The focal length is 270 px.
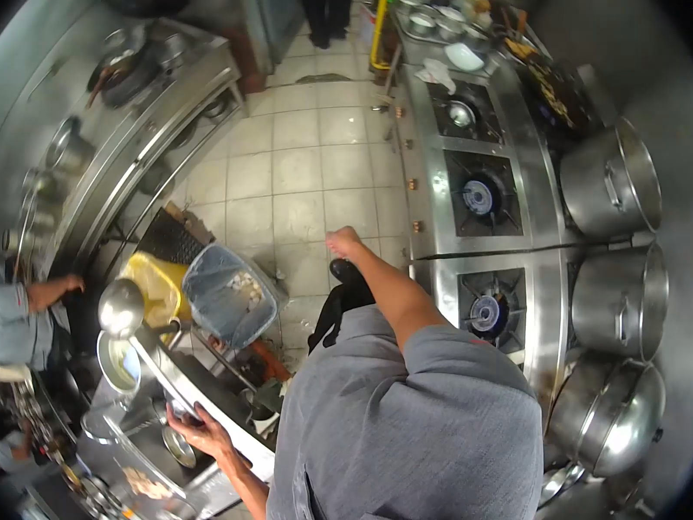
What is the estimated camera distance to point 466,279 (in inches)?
31.11

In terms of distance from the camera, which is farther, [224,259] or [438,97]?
[224,259]

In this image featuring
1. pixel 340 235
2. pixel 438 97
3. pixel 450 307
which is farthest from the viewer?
pixel 438 97

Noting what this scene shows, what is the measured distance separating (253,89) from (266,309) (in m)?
1.493

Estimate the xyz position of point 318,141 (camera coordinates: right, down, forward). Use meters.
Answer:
(-0.172, -0.743, 1.546)

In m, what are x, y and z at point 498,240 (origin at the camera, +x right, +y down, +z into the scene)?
(0.539, -0.067, 0.836)

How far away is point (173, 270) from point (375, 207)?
133.3 centimetres

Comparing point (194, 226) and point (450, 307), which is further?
point (194, 226)

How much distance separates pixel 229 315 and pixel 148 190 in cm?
105.7

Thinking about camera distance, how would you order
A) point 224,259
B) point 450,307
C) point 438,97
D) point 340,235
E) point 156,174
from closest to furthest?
1. point 340,235
2. point 450,307
3. point 438,97
4. point 224,259
5. point 156,174

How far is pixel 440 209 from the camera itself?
2.638 ft

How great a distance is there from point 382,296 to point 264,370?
1.168 meters

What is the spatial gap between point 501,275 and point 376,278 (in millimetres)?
532

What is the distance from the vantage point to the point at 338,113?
160.1cm

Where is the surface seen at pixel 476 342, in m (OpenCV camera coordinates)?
(0.134, 0.084, 0.241)

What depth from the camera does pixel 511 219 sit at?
82.4 cm

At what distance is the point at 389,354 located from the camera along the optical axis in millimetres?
412

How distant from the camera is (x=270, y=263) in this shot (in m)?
1.451

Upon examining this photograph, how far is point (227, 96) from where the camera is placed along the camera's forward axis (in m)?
1.375

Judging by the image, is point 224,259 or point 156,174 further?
point 156,174

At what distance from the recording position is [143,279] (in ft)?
2.942

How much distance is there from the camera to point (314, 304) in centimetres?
151.1

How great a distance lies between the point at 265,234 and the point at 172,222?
0.681 meters
